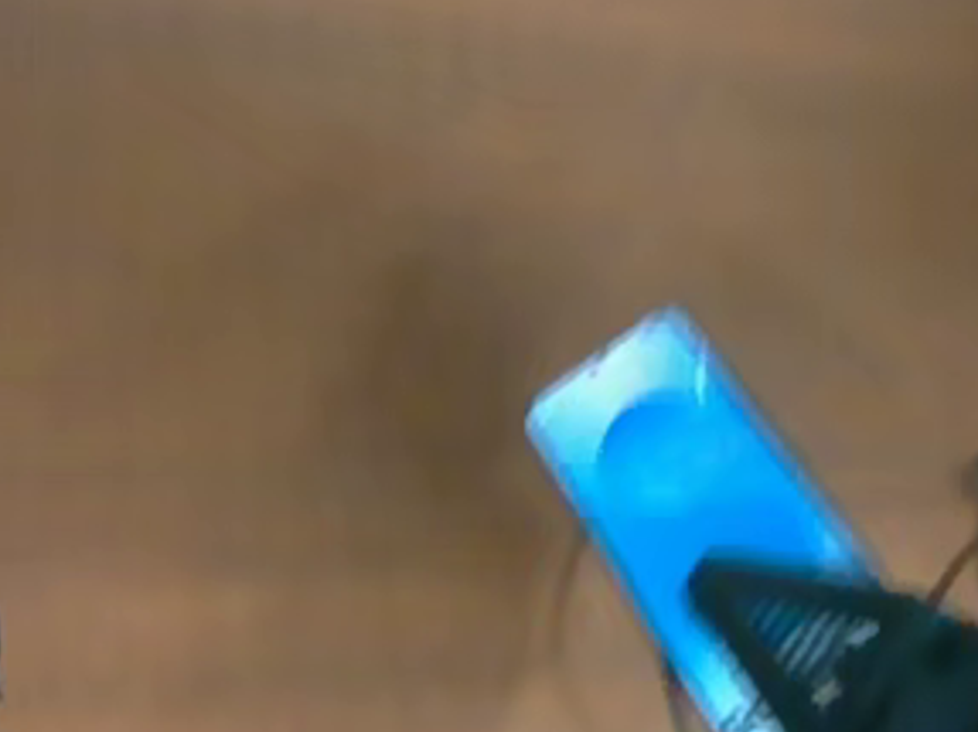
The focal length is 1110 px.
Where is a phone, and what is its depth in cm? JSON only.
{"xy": [679, 478], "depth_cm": 40.2}
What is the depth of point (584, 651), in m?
0.475
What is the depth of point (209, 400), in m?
0.462
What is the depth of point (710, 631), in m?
0.375
